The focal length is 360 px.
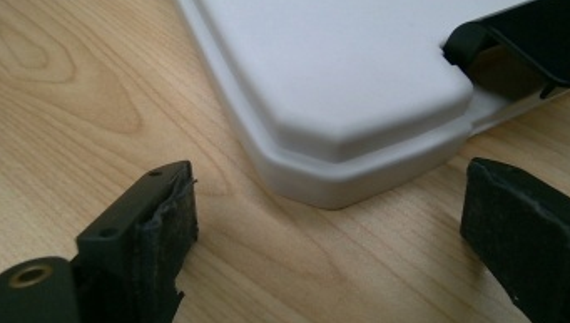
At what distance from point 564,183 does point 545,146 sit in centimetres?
1.4

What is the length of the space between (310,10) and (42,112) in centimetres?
9.7

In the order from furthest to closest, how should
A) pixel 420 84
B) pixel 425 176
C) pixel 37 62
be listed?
1. pixel 37 62
2. pixel 425 176
3. pixel 420 84

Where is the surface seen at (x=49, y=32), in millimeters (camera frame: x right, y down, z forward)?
(-94, -51, 146)

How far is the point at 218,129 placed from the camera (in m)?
0.123

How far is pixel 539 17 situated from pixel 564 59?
14mm

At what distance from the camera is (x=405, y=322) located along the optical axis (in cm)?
9.5

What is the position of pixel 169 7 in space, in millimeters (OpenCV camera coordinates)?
(-48, -65, 153)

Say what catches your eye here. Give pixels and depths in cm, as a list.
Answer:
- white latched plastic lid (338, 56): 10.0 cm

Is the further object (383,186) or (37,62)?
(37,62)

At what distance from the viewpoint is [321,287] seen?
99 millimetres

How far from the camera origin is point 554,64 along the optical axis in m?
0.085

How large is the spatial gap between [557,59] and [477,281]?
0.203 ft

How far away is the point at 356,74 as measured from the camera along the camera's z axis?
9.6cm

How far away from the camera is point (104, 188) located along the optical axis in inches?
4.45

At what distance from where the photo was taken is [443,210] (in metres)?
0.111

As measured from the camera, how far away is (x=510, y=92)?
109 mm

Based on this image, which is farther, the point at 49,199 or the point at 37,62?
the point at 37,62
